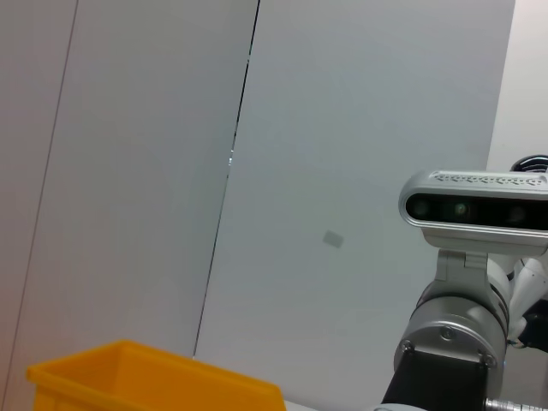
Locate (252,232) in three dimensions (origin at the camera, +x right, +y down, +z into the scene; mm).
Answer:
(-27, 41, 857)

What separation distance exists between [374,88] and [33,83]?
51.3cm

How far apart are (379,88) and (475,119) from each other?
148 mm

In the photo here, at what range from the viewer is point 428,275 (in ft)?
2.563

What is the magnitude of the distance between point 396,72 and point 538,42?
1903 mm

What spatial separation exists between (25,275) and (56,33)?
0.229 metres

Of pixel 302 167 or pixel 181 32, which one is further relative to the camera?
pixel 302 167

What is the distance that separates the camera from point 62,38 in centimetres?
49.4

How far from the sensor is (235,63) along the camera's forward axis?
0.830 metres

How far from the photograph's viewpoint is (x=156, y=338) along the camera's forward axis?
2.460ft

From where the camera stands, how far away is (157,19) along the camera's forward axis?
2.053 feet

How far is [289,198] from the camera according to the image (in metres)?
0.843

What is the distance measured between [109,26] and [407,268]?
0.528 meters

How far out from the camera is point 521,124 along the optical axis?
2.343m

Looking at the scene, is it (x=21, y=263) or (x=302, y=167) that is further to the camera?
(x=302, y=167)

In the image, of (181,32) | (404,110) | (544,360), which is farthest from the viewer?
(544,360)

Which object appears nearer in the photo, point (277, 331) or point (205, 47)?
point (205, 47)

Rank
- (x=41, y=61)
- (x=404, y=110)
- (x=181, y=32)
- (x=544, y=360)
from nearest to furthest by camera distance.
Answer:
(x=41, y=61)
(x=181, y=32)
(x=404, y=110)
(x=544, y=360)

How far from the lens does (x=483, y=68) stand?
2.547 ft

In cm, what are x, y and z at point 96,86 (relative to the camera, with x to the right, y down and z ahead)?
(-17.9, -12.7, 54.7)

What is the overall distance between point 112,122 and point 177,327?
363mm

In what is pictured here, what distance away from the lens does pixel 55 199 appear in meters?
0.519

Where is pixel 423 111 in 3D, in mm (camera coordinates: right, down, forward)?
(234, -145, 794)
